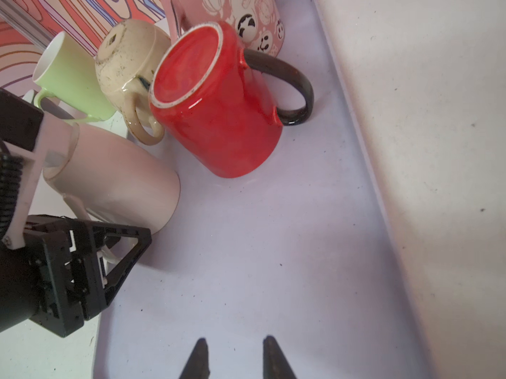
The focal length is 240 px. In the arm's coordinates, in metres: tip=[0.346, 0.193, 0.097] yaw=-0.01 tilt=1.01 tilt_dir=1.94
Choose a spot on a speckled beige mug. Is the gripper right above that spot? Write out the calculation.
Speckled beige mug: pixel (134, 46)
Going straight down, the gripper lands at: (291, 342)
Offset right in the image: about -0.108 m
Offset up in the image: about 0.255 m
Image right, in the arm's axes = (cos(yaw), sin(yaw)) = (cos(-0.01), sin(-0.01)) = (1.000, -0.010)
Image up, in the arm's axes = (-sin(yaw), cos(yaw)) = (0.010, 1.000)
Move = offset right * image right + offset up * image up = -0.108 * (1.000, -0.010) + 0.255 * (0.010, 1.000) = (-0.105, 0.256) m
Goal = tip + move = (0.346, 0.193) + (-0.105, 0.256) = (0.241, 0.449) m
Length of the move = sqrt((-0.105)^2 + 0.256^2) = 0.277 m
Lined up (within 0.02 m)? 0.277 >= 0.02, so no
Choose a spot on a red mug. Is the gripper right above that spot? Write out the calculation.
Red mug: pixel (213, 104)
Going straight down, the gripper lands at: (291, 342)
Offset right in the image: about -0.013 m
Offset up in the image: about 0.135 m
Image right, in the arm's axes = (cos(yaw), sin(yaw)) = (cos(-0.01), sin(-0.01)) = (1.000, -0.010)
Image up, in the arm's axes = (-sin(yaw), cos(yaw)) = (0.010, 1.000)
Move = offset right * image right + offset up * image up = -0.013 * (1.000, -0.010) + 0.135 * (0.010, 1.000) = (-0.012, 0.135) m
Goal = tip + move = (0.346, 0.193) + (-0.012, 0.135) = (0.334, 0.328) m
Length of the move = sqrt((-0.012)^2 + 0.135^2) = 0.136 m
Lined up (within 0.02 m)? 0.136 >= 0.02, so no
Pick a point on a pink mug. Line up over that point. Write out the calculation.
Pink mug: pixel (253, 16)
Going straight down, the gripper lands at: (291, 342)
Offset right in the image: about 0.012 m, ignoring height (the point only appears left of the landing spot because of the viewpoint)
Offset up in the image: about 0.243 m
Image right, in the arm's axes = (cos(yaw), sin(yaw)) = (cos(-0.01), sin(-0.01)) = (1.000, -0.010)
Image up, in the arm's axes = (-sin(yaw), cos(yaw)) = (0.010, 1.000)
Move = offset right * image right + offset up * image up = 0.012 * (1.000, -0.010) + 0.243 * (0.010, 1.000) = (0.014, 0.243) m
Goal = tip + move = (0.346, 0.193) + (0.014, 0.243) = (0.360, 0.436) m
Length of the move = sqrt(0.014^2 + 0.243^2) = 0.243 m
Lined up already (within 0.02 m)? 0.243 >= 0.02, so no
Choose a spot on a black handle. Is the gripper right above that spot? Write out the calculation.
Black handle: pixel (262, 63)
Going straight down, the gripper lands at: (291, 342)
Offset right in the image: about 0.020 m, ignoring height (the point only appears left of the landing spot because of the viewpoint)
Offset up in the image: about 0.157 m
Image right, in the arm's axes = (cos(yaw), sin(yaw)) = (cos(-0.01), sin(-0.01)) = (1.000, -0.010)
Image up, in the arm's axes = (-sin(yaw), cos(yaw)) = (0.010, 1.000)
Move = offset right * image right + offset up * image up = 0.020 * (1.000, -0.010) + 0.157 * (0.010, 1.000) = (0.022, 0.157) m
Goal = tip + move = (0.346, 0.193) + (0.022, 0.157) = (0.368, 0.350) m
Length of the move = sqrt(0.022^2 + 0.157^2) = 0.159 m
Lined up (within 0.02 m)? 0.159 >= 0.02, so no
